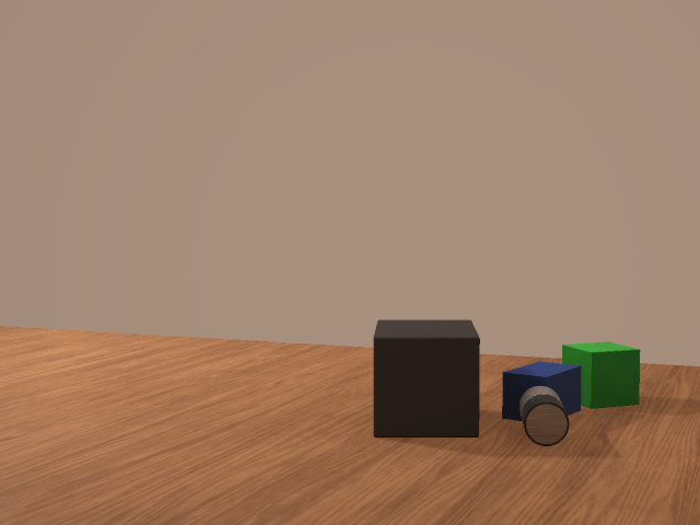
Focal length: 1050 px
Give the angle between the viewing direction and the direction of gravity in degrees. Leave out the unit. 86
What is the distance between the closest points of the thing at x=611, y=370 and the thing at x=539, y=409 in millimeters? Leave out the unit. 62
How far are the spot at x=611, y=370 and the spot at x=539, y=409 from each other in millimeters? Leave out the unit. 126
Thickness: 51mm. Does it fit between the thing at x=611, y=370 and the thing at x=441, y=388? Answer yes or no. Yes.
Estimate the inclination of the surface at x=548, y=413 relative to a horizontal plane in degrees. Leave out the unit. 90
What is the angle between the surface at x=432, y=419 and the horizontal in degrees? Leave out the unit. 90
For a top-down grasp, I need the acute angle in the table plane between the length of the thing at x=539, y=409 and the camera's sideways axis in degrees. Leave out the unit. 84
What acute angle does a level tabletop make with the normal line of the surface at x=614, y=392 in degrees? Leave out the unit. 0
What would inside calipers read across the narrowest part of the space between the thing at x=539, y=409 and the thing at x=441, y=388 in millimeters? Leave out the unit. 25
